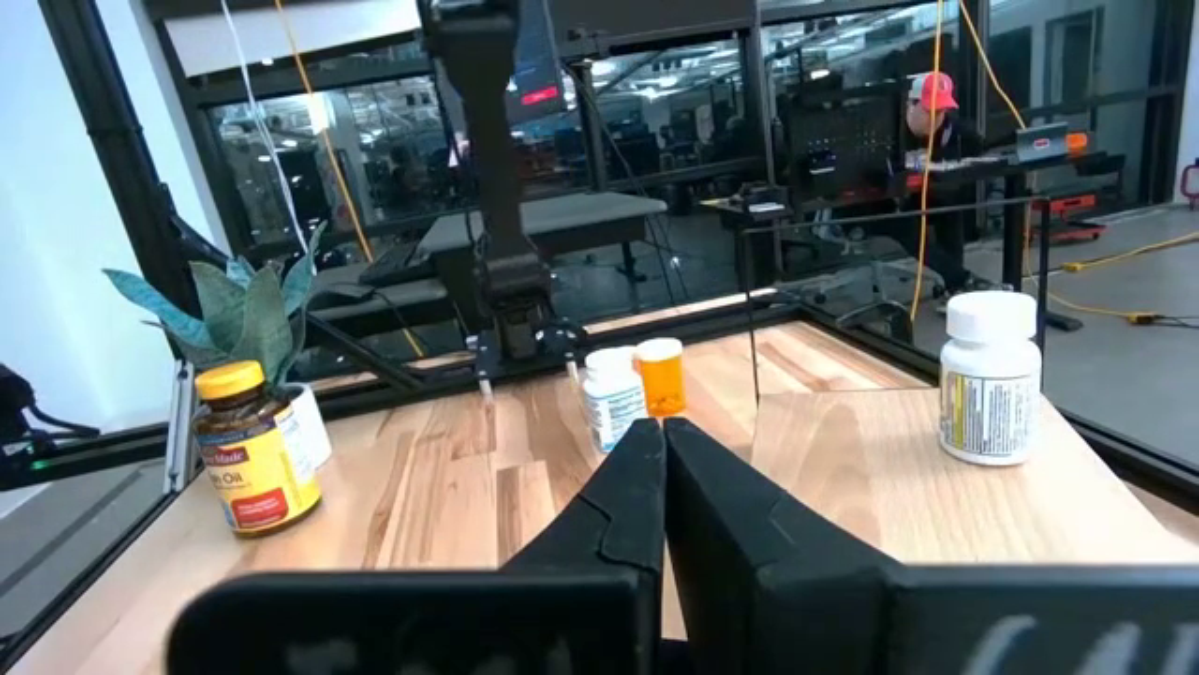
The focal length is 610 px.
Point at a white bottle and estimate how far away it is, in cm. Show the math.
Pixel: (988, 355)
Endpoints: (988, 464), (993, 291)
Size in pixels = √((993 − 988)² + (464 − 291)²) = 173 px
Actual size ≈ 9.9 cm
Distance = focal length × actual size ÷ size in pixels = 610 × 9.9 ÷ 173 = 34.9 cm
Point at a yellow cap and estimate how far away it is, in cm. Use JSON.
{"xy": [231, 377], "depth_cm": 46.2}
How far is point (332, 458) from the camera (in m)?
0.608
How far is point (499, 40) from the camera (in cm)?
58.8
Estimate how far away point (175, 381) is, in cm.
64.4
